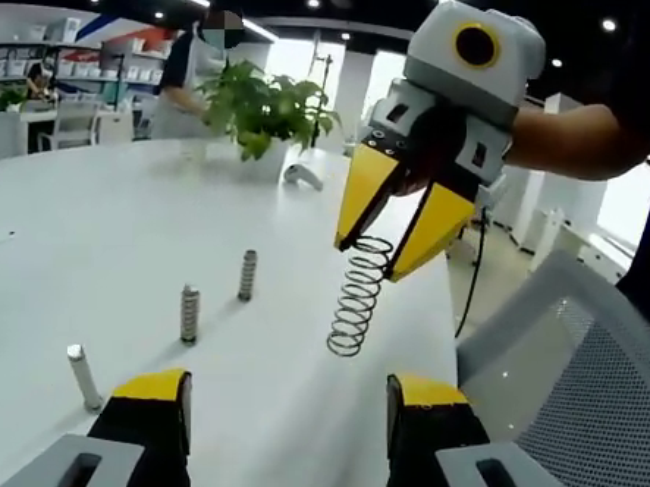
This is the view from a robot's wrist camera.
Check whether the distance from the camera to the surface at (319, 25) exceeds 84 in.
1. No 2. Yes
2
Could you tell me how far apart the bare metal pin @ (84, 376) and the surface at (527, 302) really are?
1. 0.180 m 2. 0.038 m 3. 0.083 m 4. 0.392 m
4
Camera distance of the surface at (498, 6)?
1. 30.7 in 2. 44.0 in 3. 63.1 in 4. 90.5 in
4
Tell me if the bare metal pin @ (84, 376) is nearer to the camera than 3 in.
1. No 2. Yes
1
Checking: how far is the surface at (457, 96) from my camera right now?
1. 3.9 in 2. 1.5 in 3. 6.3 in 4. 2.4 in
3
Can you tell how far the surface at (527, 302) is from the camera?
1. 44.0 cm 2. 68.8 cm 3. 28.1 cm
3
